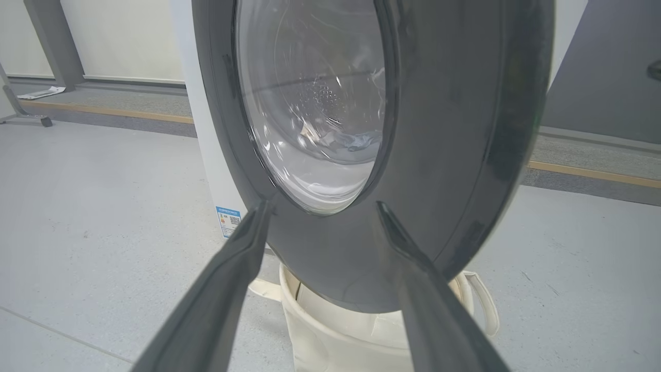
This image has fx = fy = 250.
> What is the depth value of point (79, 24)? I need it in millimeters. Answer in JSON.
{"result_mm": 1306}
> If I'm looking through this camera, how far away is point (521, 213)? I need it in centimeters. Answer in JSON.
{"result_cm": 91.1}
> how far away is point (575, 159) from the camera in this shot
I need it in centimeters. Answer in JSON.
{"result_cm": 106.0}
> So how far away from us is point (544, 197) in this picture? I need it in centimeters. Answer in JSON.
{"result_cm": 100.6}
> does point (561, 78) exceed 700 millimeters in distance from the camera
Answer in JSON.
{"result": true}
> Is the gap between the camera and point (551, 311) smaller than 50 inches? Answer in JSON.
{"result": true}
